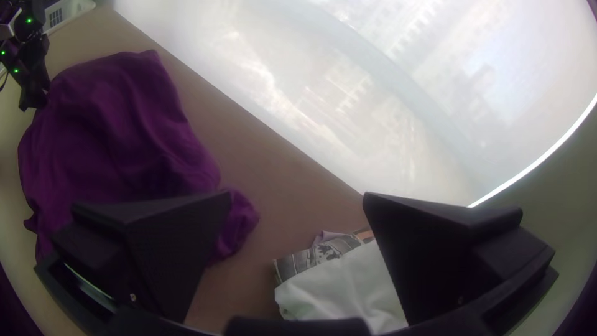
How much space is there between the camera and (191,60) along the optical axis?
2.399 ft

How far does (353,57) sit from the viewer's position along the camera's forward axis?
1.650ft

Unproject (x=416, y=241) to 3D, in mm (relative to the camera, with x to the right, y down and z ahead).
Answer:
(42, 35, 62)

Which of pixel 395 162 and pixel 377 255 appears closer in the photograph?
pixel 377 255

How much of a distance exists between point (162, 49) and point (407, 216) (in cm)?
59.0

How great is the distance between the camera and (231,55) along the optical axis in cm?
64.9

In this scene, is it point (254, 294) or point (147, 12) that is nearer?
point (254, 294)

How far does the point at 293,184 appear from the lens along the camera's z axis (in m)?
0.40

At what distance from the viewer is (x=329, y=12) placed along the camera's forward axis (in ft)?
1.50

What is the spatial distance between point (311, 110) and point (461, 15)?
50.8 centimetres

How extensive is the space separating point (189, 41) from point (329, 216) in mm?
770

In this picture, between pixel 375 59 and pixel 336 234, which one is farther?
pixel 375 59

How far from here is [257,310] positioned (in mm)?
237

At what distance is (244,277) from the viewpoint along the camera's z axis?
26.2cm

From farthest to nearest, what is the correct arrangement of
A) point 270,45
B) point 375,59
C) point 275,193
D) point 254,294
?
point 270,45 > point 375,59 > point 275,193 > point 254,294

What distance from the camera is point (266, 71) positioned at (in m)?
0.63

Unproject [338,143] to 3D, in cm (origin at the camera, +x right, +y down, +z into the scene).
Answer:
(12.5, 0.2, 67.3)

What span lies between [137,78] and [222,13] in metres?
0.38

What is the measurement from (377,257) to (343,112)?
42.8cm

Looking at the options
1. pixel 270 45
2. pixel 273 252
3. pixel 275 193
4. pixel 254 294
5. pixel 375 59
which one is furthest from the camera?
pixel 270 45

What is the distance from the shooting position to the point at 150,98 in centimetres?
33.8

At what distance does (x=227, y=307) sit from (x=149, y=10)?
1094 millimetres

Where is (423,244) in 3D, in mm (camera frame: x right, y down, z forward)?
(43, 35, 58)
